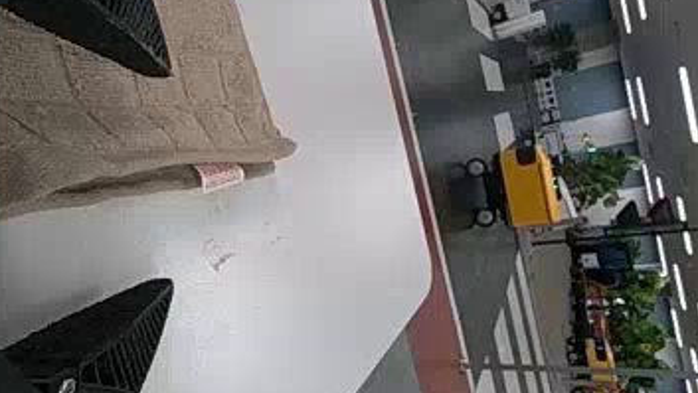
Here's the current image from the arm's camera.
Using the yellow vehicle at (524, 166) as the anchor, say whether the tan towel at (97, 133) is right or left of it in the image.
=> left
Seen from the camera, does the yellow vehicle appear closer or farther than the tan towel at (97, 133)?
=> farther
